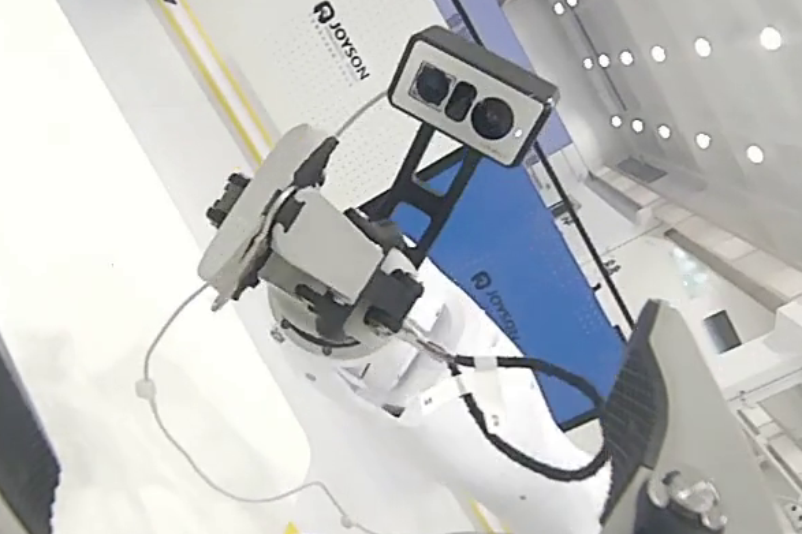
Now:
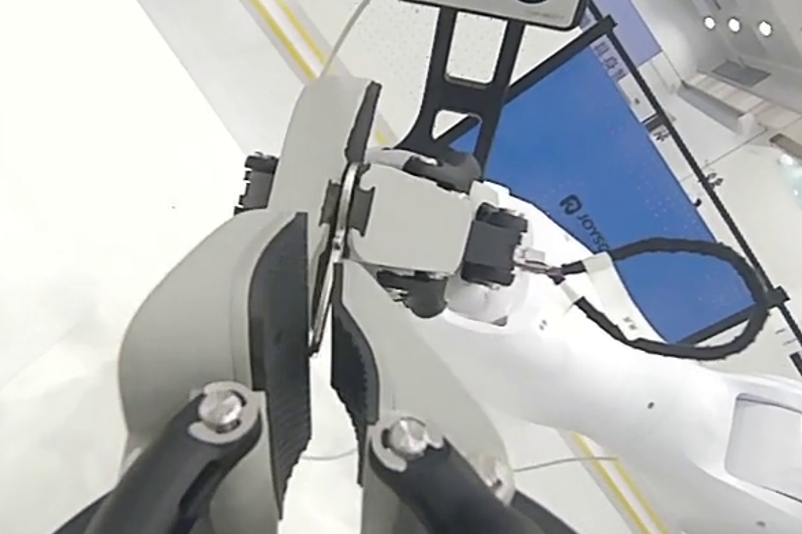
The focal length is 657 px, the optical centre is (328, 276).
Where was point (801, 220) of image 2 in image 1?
[689, 309]
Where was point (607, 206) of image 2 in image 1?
[515, 287]
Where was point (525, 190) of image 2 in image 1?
[447, 267]
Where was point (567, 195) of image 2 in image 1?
[478, 271]
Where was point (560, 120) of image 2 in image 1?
[477, 200]
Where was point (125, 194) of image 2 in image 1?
[69, 249]
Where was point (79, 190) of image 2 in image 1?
[28, 243]
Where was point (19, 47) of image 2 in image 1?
out of view
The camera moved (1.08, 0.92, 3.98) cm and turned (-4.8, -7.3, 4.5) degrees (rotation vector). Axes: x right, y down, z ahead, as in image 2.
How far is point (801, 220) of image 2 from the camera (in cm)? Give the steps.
In image 1: (689, 309)
Lens distortion: too large to triangulate
Depth ≈ 583.7 cm
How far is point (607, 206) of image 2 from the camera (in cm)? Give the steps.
In image 1: (515, 287)
Lens distortion: small
Without the rotation = (515, 287) rotated by (4.8, 7.3, -4.5) degrees = (608, 212)
Parallax in y = 212 − 206 = 6 px, too small to triangulate
Depth ≈ 289.2 cm
